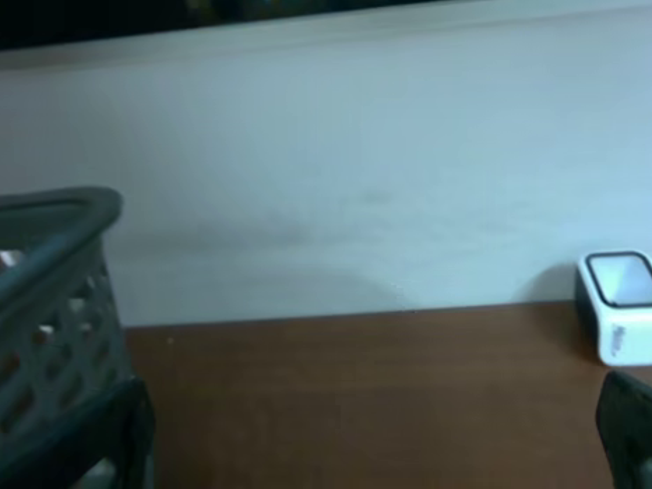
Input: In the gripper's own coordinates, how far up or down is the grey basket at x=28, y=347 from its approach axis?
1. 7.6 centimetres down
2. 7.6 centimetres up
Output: 1
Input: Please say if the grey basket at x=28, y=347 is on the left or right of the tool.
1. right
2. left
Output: 2
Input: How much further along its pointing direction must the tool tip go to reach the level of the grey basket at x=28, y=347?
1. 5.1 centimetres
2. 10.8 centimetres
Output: 2
